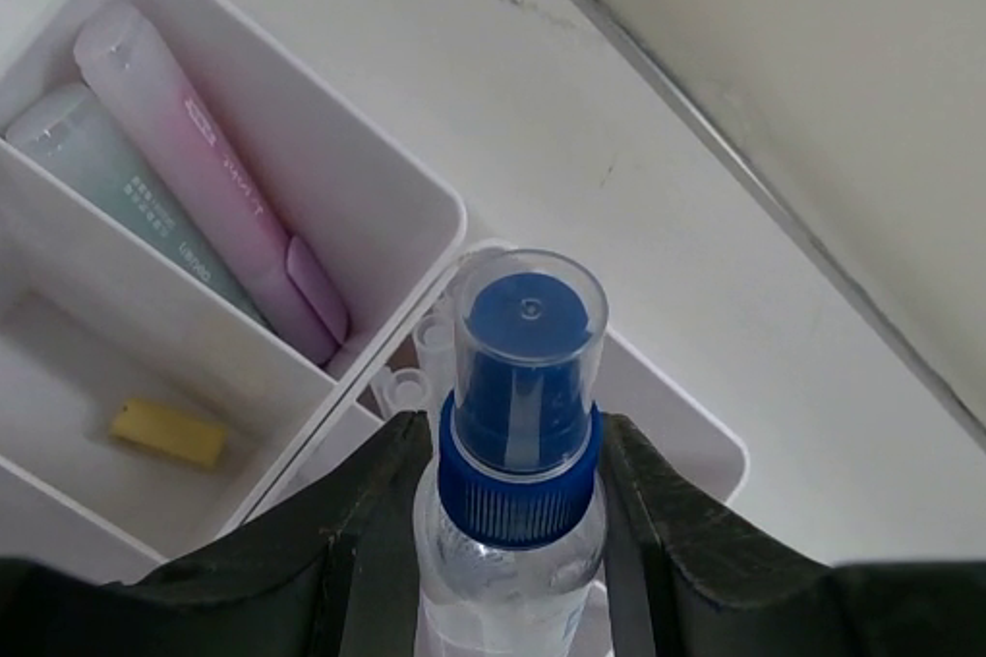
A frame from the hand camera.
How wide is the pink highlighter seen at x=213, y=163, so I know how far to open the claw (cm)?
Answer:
Around 1.8 cm across.
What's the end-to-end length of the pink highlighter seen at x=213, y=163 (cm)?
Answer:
Best guess, 11.3 cm.
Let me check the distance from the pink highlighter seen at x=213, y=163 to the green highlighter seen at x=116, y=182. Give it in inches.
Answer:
Straight line: 0.9 in.
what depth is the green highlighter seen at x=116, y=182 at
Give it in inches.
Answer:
Roughly 6.9 in from the viewpoint.
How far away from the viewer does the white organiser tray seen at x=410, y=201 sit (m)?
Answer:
Somewhere near 0.184 m.
